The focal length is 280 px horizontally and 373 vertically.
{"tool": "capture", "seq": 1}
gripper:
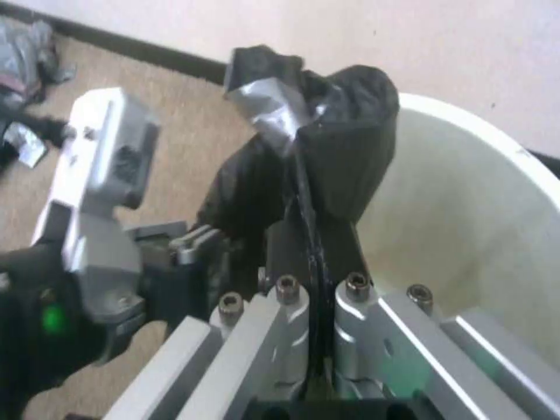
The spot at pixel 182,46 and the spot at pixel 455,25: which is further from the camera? The spot at pixel 182,46
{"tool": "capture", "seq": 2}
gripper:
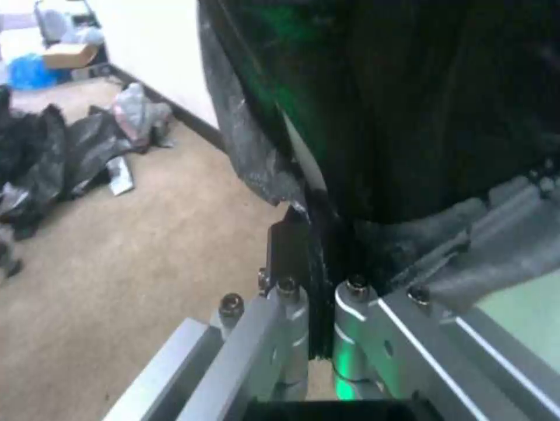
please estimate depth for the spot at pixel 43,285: 57.2 centimeters
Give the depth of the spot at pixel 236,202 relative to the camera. 78.7 centimeters
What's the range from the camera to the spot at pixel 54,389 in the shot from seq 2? 43.8 centimeters
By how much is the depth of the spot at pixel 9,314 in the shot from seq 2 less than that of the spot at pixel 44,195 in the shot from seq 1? 14.2 centimeters
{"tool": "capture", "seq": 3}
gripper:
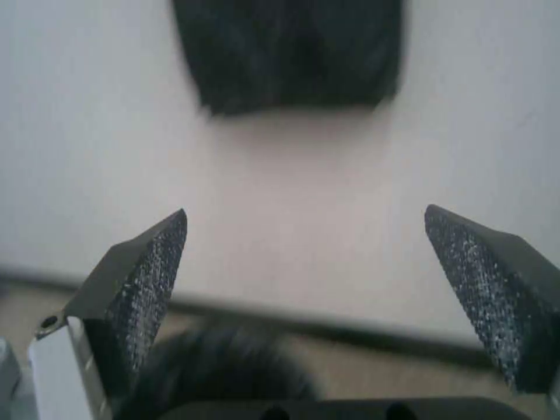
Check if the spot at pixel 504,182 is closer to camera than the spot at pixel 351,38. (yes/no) No
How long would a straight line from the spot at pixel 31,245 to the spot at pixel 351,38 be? 94.0 centimeters
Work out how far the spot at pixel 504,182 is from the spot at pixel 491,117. 8.4 centimeters
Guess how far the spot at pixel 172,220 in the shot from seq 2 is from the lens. 72.5 centimeters
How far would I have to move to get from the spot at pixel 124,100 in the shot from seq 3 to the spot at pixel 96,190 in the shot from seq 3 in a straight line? 21.1 centimeters
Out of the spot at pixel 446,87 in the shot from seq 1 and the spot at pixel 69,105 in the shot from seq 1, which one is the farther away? The spot at pixel 69,105 in the shot from seq 1
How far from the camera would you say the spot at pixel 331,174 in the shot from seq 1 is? 13.2 centimeters
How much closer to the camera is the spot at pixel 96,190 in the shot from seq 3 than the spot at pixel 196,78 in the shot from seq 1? 13.9 centimeters
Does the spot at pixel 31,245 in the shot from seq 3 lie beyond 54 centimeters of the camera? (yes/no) Yes
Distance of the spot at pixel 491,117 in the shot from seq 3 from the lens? 38.8 centimeters
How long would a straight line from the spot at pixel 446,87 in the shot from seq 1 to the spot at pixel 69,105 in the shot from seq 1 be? 94.2 centimeters
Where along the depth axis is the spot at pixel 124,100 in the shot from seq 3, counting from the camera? 51.8 centimeters
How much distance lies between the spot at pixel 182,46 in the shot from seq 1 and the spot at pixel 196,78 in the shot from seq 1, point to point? 6.9 centimeters
